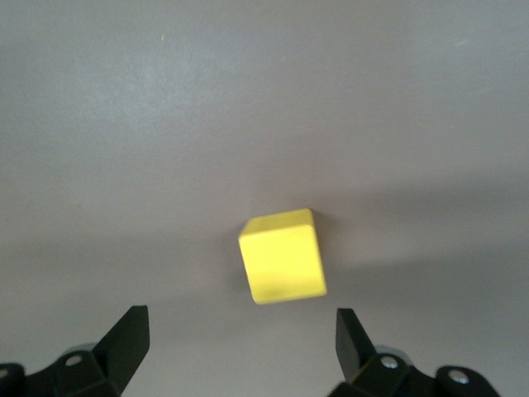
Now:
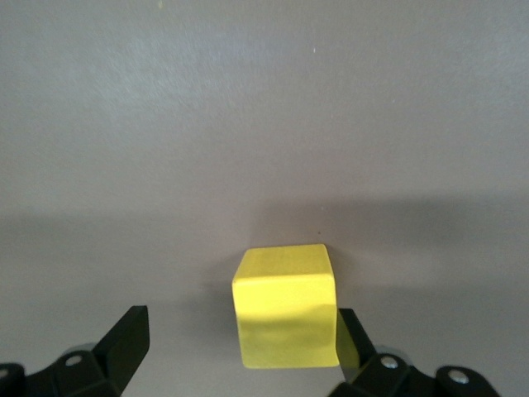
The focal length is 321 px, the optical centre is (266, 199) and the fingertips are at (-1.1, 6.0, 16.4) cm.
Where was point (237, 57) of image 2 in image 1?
[226, 70]
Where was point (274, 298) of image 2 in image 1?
[271, 247]
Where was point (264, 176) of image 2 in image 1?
[257, 160]
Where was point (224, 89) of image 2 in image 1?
[218, 97]
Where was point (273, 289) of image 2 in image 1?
[270, 241]
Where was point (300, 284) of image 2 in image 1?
[290, 235]
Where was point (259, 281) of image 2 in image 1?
[259, 235]
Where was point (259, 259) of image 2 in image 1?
[259, 224]
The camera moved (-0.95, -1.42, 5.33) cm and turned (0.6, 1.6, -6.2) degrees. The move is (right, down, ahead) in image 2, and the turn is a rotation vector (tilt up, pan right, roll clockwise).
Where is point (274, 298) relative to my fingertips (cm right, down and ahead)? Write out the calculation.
In image 1: (271, 247)
Lens distortion: small
Corrected for the turn = (271, 247) rotated by (-0.6, -1.6, 6.2) degrees = (257, 250)
Shift in y = 250 - 298 = -48 px
Pixels from centre = 250 - 199 = 51 px
Depth = (focal length * move down - pixels from centre * move ahead) / shift = (321 * (-1.42) - 51 * 5.33) / (-48) = (-455.82 - 271.83) / (-48) = -727.65 / (-48) = 15.2 cm
Right of the camera = (x - centre x) * depth / focal length = (274 - 266) * 15.2 / 321 = 0.4 cm
Down from the camera = (y - centre y) * depth / focal length = (298 - 199) * 15.2 / 321 = 4.7 cm
From the fingertips = (right, down, depth) - fingertips = (0.4, 4.7, 15.2) - (-1.1, 6.0, 16.4) = (1.5, -1.3, -1.2) cm
Between the fingers? maybe
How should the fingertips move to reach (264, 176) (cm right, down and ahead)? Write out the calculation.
In image 1: (257, 160)
Lens distortion: small
Corrected for the turn = (257, 160) rotated by (-0.6, -1.6, 6.2) degrees = (252, 162)
Shift in y = 162 - 176 = -14 px
Pixels from centre = 162 - 199 = -37 px
Depth = (focal length * move down - pixels from centre * move ahead) / shift = (321 * (-1.42) - (-37) * 5.33) / (-14) = (-455.82 - (-197.21)) / (-14) = -258.61 / (-14) = 18.5 cm
Right of the camera = (x - centre x) * depth / focal length = (264 - 266) * 18.5 / 321 = -0.1 cm
Down from the camera = (y - centre y) * depth / focal length = (176 - 199) * 18.5 / 321 = -1.3 cm
From the fingertips = (right, down, depth) - fingertips = (-0.1, -1.3, 18.5) - (-1.1, 6.0, 16.4) = (1.0, -7.3, 2.1) cm
Between the fingers? no
